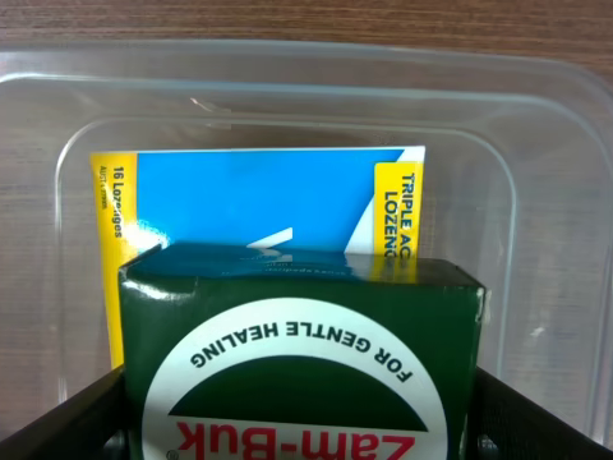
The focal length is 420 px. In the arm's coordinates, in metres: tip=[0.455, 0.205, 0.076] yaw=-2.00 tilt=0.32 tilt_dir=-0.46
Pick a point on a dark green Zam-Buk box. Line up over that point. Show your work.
Dark green Zam-Buk box: pixel (303, 350)
Where the gripper would land: (308, 380)
Gap right in the picture ~ -0.001 m
Gap up in the picture ~ 0.015 m
Picture right, in the arm's axes = (cos(yaw), sin(yaw)) = (cos(-2.00), sin(-2.00)) = (-0.416, -0.909)
Picture up, in the arm's axes = (-sin(yaw), cos(yaw)) = (0.909, -0.416)
Move = gap right * picture right + gap up * picture up = -0.001 * (-0.416, -0.909) + 0.015 * (0.909, -0.416) = (0.014, -0.005) m
Target = tip + move = (0.455, 0.205) + (0.014, -0.005) = (0.469, 0.200) m
Distance to move = sqrt(0.014**2 + (-0.005)**2) = 0.015 m
Lined up before moving (within 0.02 m)? 0.015 < 0.02, so yes
